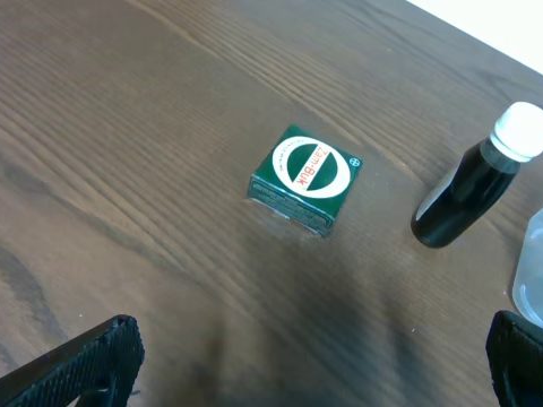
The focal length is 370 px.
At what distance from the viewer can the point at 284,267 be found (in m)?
0.236

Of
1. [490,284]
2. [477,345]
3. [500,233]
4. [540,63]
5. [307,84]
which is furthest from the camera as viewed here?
[540,63]

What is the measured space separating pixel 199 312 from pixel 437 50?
0.444 metres

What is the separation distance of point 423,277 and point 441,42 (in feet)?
1.233

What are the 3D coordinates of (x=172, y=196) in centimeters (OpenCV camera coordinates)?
(-6.5, -0.5, 25.3)

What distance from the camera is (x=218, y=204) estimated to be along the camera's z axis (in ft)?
0.838

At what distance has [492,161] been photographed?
205 millimetres

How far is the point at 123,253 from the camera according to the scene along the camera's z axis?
0.223 m

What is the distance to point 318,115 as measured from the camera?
1.088ft

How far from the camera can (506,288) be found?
10.12 inches

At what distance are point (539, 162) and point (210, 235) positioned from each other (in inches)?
13.68

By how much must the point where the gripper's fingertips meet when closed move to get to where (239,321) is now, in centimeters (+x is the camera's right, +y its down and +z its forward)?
(-2.6, 3.3, 11.6)

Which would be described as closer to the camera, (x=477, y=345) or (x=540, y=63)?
(x=477, y=345)

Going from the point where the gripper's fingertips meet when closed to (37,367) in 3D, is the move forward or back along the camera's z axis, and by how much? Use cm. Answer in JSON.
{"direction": "back", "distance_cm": 2.6}

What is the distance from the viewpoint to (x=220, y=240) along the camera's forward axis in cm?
23.9

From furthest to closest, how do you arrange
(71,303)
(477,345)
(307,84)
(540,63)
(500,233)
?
(540,63), (307,84), (500,233), (477,345), (71,303)

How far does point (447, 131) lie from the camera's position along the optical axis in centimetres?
35.8

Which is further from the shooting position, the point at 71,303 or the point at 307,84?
the point at 307,84

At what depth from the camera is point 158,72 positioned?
32.5 centimetres

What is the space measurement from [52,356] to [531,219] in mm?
351

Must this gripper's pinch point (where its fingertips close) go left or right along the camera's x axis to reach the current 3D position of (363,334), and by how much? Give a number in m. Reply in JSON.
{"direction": "right", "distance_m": 0.048}

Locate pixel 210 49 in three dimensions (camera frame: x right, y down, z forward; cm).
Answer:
(-5.8, -14.9, 36.0)

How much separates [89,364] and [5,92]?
0.276m

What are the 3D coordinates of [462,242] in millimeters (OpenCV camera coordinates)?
(150, 31, 276)

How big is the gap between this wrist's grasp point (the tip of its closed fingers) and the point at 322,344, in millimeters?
127

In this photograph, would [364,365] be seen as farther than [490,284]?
No

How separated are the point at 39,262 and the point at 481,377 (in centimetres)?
26.7
